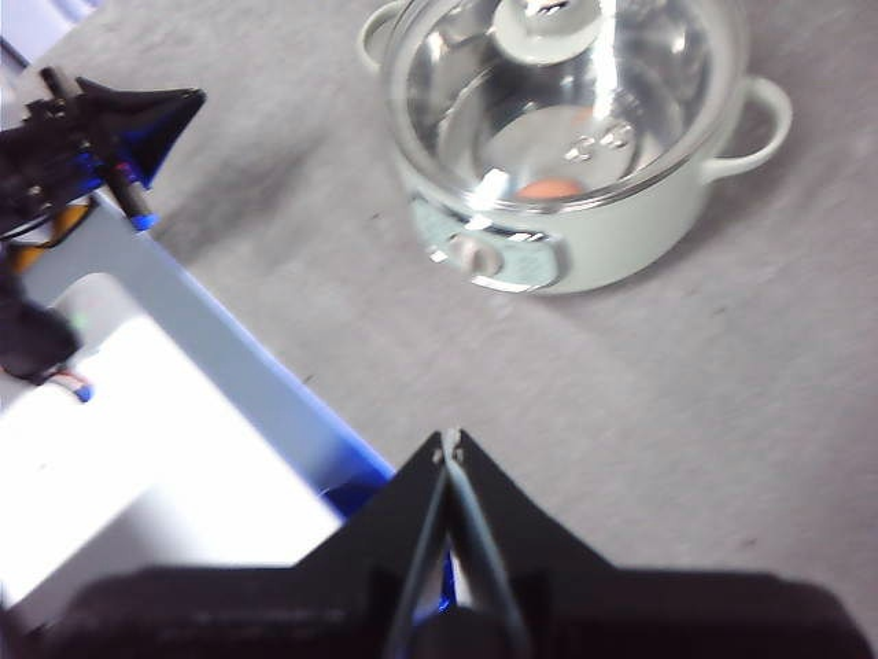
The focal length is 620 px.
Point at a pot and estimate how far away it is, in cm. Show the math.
Position in the image: (618, 253)
Edges: (397, 147), (779, 147)
Size in the image = 779 - 397 = 382 px
True size ≈ 24.2 cm
Depth = focal length · true size / size in the image = 620 · 24.2 / 382 = 39.3 cm
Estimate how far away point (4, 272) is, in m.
0.49
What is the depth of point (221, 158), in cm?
61.9
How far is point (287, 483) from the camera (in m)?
0.48
